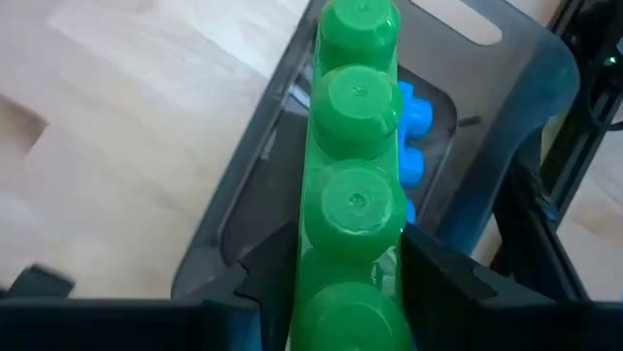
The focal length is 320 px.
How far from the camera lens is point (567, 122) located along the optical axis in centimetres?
24.2

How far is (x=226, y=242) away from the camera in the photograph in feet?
0.678

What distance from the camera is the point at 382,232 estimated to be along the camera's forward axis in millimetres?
76

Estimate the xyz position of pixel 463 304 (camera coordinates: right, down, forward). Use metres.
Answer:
(0.029, 0.025, 0.060)

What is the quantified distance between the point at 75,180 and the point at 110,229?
0.117ft

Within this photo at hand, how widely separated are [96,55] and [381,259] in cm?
20.7

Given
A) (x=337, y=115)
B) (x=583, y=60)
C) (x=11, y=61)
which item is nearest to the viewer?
(x=337, y=115)

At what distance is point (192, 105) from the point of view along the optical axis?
203 millimetres

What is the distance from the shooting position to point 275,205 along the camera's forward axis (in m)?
0.213

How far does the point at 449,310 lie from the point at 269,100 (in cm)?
17.5

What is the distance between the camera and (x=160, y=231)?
200 millimetres

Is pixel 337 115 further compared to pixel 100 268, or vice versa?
pixel 100 268

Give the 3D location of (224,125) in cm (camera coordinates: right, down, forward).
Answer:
(-5.6, -3.2, 20.7)

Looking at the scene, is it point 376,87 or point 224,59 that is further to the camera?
point 224,59

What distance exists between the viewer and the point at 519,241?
17.5 centimetres

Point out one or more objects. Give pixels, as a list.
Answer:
- clear bin (491, 128)

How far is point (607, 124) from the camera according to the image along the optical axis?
0.237 metres

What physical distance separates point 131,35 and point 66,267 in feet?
0.479
